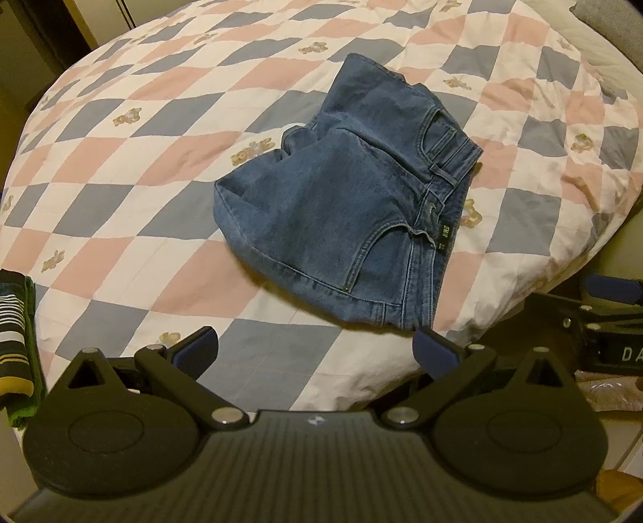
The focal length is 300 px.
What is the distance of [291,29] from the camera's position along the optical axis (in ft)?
2.161

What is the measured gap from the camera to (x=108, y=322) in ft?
1.266

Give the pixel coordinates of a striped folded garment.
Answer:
(14, 334)

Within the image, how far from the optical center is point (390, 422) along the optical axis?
0.059m

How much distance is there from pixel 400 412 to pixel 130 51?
1215 millimetres

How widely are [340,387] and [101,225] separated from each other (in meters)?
0.512

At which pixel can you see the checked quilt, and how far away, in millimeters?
(120, 169), 507 millimeters

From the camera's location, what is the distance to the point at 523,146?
1.557 ft

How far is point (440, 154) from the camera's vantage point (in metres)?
0.431

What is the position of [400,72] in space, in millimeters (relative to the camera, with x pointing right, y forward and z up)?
(189, 567, 426)

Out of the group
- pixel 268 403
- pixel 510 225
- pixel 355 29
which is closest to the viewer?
pixel 268 403

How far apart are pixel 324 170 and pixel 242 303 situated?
0.200 metres

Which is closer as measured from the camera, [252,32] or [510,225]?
[510,225]

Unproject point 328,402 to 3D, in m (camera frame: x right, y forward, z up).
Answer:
(0.013, 0.338, -0.176)

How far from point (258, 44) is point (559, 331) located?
0.844 m

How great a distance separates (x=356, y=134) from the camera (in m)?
0.379

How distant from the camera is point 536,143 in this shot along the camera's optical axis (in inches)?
18.73

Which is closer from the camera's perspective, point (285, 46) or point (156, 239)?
point (156, 239)

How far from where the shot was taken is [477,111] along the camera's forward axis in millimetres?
506

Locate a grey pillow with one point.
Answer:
(611, 28)
